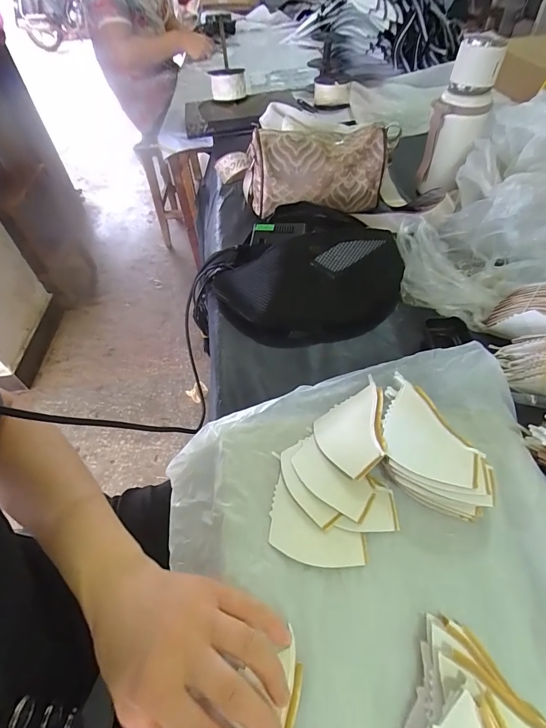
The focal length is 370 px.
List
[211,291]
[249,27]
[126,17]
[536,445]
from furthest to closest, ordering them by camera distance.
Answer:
[249,27] > [126,17] > [211,291] > [536,445]

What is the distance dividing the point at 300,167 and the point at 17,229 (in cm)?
127.6

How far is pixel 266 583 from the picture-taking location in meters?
0.278

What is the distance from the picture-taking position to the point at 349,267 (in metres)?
0.504

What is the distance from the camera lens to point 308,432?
1.190 feet

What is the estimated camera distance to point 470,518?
0.305m

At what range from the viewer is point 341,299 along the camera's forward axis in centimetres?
50.0

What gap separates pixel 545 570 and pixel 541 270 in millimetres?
363

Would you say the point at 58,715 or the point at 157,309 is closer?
the point at 58,715

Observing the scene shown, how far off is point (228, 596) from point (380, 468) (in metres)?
0.168

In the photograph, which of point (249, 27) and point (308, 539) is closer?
point (308, 539)

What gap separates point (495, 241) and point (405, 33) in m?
0.898

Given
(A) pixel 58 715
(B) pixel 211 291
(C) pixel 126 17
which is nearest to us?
(A) pixel 58 715

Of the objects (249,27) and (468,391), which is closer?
(468,391)

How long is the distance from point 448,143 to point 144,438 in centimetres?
111.8

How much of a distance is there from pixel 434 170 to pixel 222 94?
1.915ft

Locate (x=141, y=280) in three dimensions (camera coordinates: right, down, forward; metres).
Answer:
(-0.618, -0.394, 1.729)

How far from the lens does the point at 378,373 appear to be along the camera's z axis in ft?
1.273

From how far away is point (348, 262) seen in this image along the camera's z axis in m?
0.506

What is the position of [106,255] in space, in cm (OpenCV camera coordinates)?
(-86.2, -55.9, 189.8)

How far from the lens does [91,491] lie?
305mm

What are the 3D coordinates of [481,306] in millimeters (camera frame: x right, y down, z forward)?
(268, -73, 471)

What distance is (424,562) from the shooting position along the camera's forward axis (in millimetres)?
291
